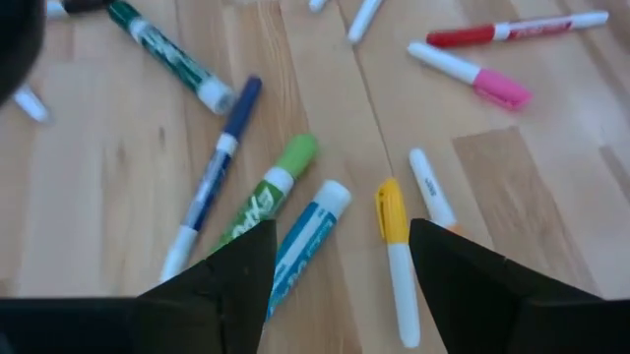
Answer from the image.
| the green-capped marker located at (263, 203) sideways distance from gripper (centimeters; positive means right) | -3.9 |
| left/right shift for the blue-capped white marker located at (309, 231) (centimeters; positive means right) | -1.4 |
| the green-capped marker located at (263, 203) range from camera (centimeters) | 17.1 |
